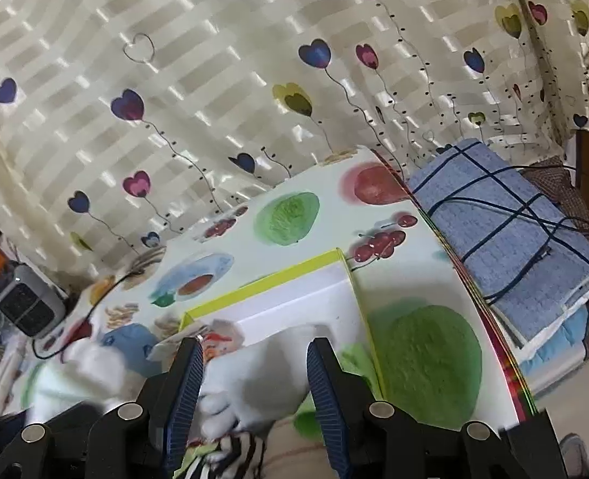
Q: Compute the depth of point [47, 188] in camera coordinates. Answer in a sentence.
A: Point [47, 188] sits about 503 millimetres away.
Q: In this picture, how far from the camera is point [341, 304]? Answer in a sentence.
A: That's 253 millimetres.
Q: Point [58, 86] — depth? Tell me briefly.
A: Looks like 427 millimetres.
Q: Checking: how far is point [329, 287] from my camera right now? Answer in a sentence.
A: The camera is 270 millimetres from point [329, 287].
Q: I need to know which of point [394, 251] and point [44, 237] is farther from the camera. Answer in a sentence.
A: Point [44, 237] lies farther out.
